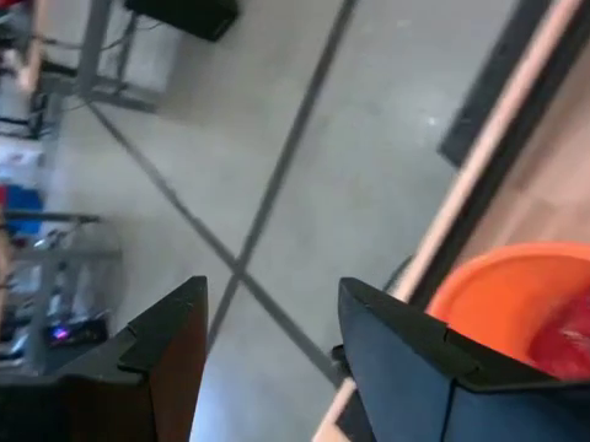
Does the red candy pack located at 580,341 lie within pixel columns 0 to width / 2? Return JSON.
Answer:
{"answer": "no"}
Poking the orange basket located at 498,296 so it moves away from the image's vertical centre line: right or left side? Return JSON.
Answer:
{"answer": "left"}
